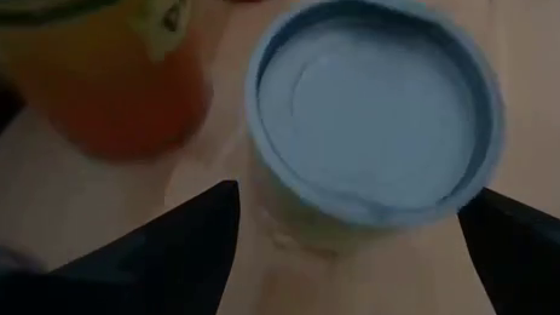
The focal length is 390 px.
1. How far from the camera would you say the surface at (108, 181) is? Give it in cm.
Looks like 16.7cm.
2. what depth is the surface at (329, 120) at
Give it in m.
Looks like 0.092m.
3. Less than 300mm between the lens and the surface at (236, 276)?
yes
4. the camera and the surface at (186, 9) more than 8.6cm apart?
yes
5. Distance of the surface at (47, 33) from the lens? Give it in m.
0.088m, roughly.
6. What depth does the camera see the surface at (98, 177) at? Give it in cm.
The camera is 16.7cm from the surface at (98, 177).
